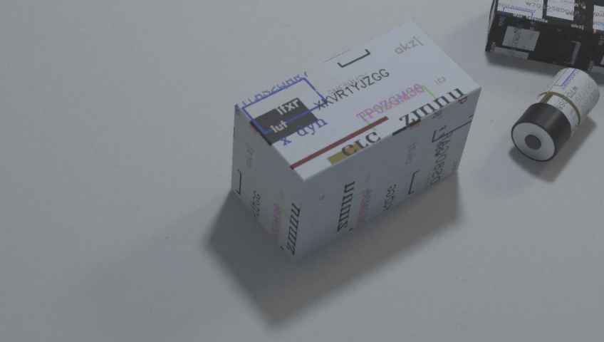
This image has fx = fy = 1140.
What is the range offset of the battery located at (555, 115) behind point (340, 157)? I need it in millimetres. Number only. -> 96
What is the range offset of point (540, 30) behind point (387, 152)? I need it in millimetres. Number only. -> 123
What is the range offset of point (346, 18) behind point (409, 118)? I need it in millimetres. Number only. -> 161
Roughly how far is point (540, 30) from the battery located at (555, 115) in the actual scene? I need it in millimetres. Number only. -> 80
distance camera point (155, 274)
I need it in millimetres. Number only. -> 668
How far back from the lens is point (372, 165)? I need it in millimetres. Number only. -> 657
